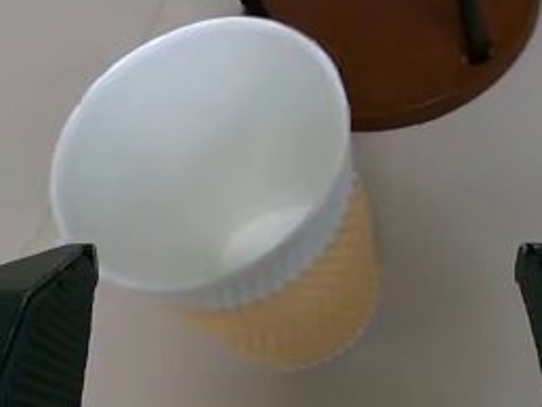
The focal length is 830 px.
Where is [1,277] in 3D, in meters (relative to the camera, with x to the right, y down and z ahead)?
(-0.027, 0.008, 0.082)

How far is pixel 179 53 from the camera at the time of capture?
0.205m

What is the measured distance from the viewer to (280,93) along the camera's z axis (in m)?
0.206

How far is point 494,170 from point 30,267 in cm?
19.4

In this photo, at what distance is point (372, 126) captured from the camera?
0.276 meters

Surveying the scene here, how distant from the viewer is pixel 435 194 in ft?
0.850

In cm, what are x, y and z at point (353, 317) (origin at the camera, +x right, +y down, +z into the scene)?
(2.2, 3.1, 22.5)

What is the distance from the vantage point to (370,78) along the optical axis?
0.918 ft

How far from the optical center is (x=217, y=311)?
19.0 cm

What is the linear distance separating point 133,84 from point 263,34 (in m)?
0.036

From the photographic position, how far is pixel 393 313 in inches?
9.41

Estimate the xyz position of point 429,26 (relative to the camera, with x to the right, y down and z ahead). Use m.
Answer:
(0.053, -0.060, 0.282)

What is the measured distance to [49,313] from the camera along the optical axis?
0.079 m

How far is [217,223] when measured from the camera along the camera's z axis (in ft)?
0.782
